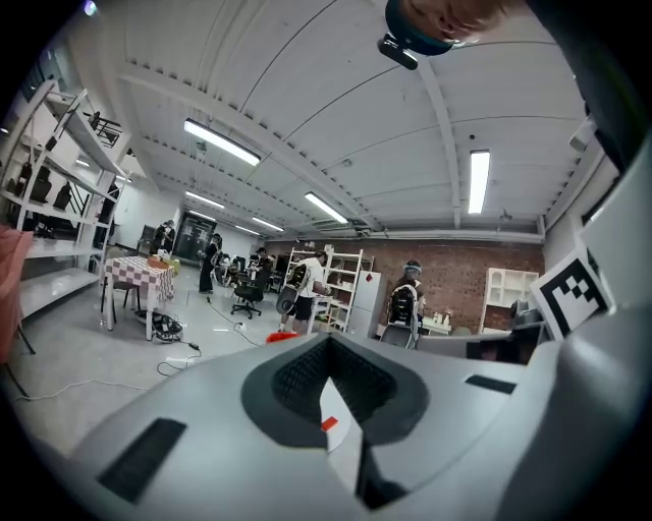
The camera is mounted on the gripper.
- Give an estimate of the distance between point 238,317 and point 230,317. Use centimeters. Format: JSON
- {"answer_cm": 16}
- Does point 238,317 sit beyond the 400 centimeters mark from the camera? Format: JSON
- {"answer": false}
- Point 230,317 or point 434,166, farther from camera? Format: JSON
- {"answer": "point 230,317"}
